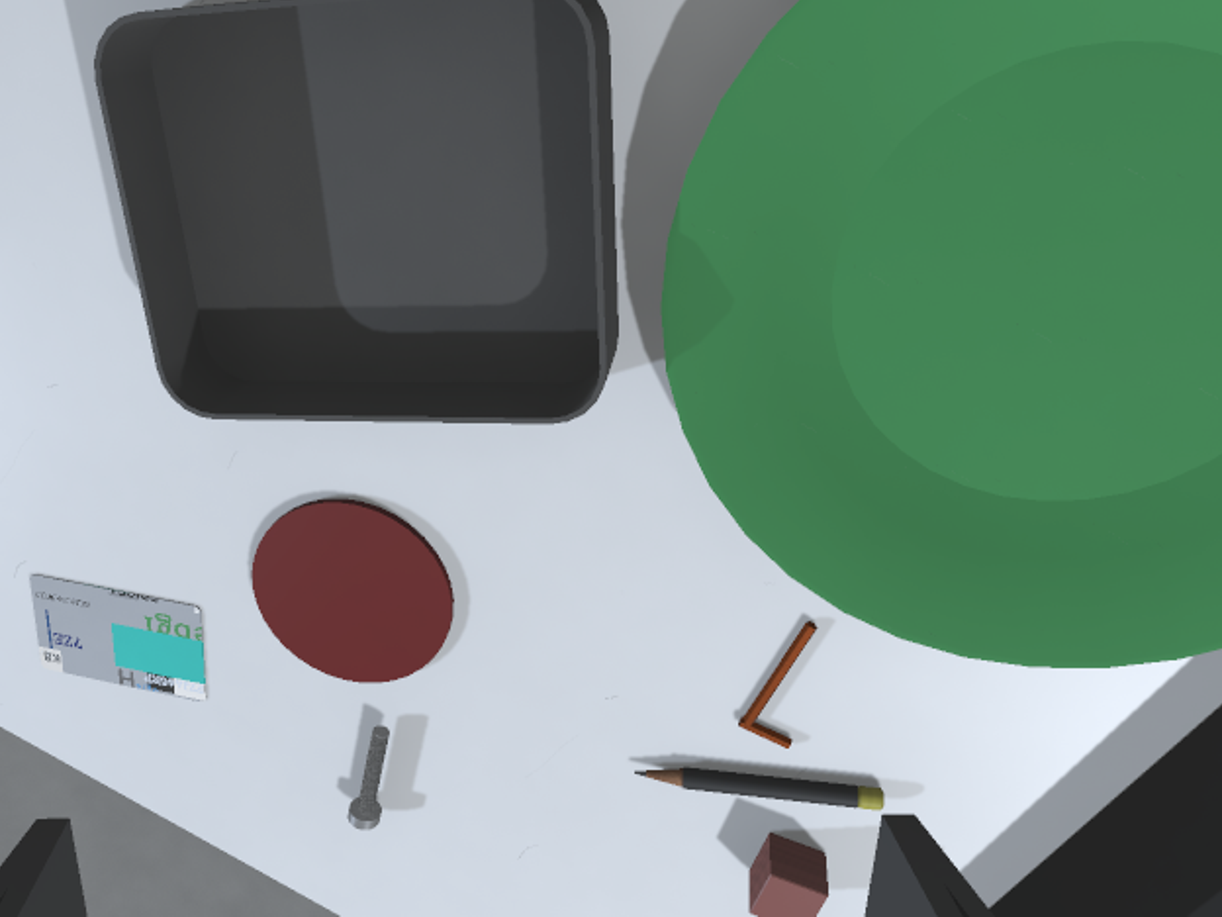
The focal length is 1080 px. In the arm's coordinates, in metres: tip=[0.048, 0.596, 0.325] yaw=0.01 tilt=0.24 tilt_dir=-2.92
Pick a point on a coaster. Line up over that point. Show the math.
Coaster: at (353, 590)
Where the gripper would land: (686, 174)
Error right in the picture ≈ -0.125 m
Error up in the picture ≈ -0.179 m
Picture right, in the arm's axes = (cos(yaw), sin(yaw)) = (cos(0.01), sin(0.01)) = (1.000, 0.010)
Picture up, in the arm's axes = (-sin(yaw), cos(yaw)) = (-0.010, 1.000)
Move = error right · picture right + error up · picture up = -0.125 · (1.000, 0.010) + (-0.179) · (-0.010, 1.000) = (-0.123, -0.180) m
New position = tip + move = (0.048, 0.596) + (-0.123, -0.180) = (-0.075, 0.416) m
Length of the move = √((-0.123)² + (-0.180)²) = 0.218 m
Lined up already (within 0.02 m)? 0.218 ≥ 0.02, so no
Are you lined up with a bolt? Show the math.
Bolt: at (367, 802)
Where the gripper would land: (686, 174)
Error right in the picture ≈ -0.121 m
Error up in the picture ≈ -0.289 m
Picture right, in the arm's axes = (cos(yaw), sin(yaw)) = (cos(0.01), sin(0.01)) = (1.000, 0.010)
Picture up, in the arm's axes = (-sin(yaw), cos(yaw)) = (-0.010, 1.000)
Move = error right · picture right + error up · picture up = -0.121 · (1.000, 0.010) + (-0.289) · (-0.010, 1.000) = (-0.118, -0.290) m
New position = tip + move = (0.048, 0.596) + (-0.118, -0.290) = (-0.070, 0.306) m
Length of the move = √((-0.118)² + (-0.290)²) = 0.313 m
Lined up (within 0.02 m)? 0.313 ≥ 0.02, so no
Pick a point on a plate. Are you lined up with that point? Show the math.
Plate: at (1011, 310)
Where the gripper would land: (686, 174)
Error right in the picture ≈ 0.108 m
Error up in the picture ≈ -0.038 m
Picture right, in the arm's axes = (cos(yaw), sin(yaw)) = (cos(0.01), sin(0.01)) = (1.000, 0.010)
Picture up, in the arm's axes = (-sin(yaw), cos(yaw)) = (-0.010, 1.000)
Move = error right · picture right + error up · picture up = 0.108 · (1.000, 0.010) + (-0.038) · (-0.010, 1.000) = (0.108, -0.037) m
New position = tip + move = (0.048, 0.596) + (0.108, -0.037) = (0.156, 0.559) m
Length of the move = √(0.108² + (-0.037)²) = 0.114 m
Lined up (within 0.02 m)? 0.114 ≥ 0.02, so no
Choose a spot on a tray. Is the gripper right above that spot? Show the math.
Tray: at (373, 200)
Where the gripper would land: (686, 174)
Error right in the picture ≈ -0.109 m
Error up in the picture ≈ -0.014 m
Picture right, in the arm's axes = (cos(yaw), sin(yaw)) = (cos(0.01), sin(0.01)) = (1.000, 0.010)
Picture up, in the arm's axes = (-sin(yaw), cos(yaw)) = (-0.010, 1.000)
Move = error right · picture right + error up · picture up = -0.109 · (1.000, 0.010) + (-0.014) · (-0.010, 1.000) = (-0.109, -0.015) m
New position = tip + move = (0.048, 0.596) + (-0.109, -0.015) = (-0.061, 0.581) m
Length of the move = √((-0.109)² + (-0.015)²) = 0.110 m
Lined up (within 0.02 m)? 0.110 ≥ 0.02, so no
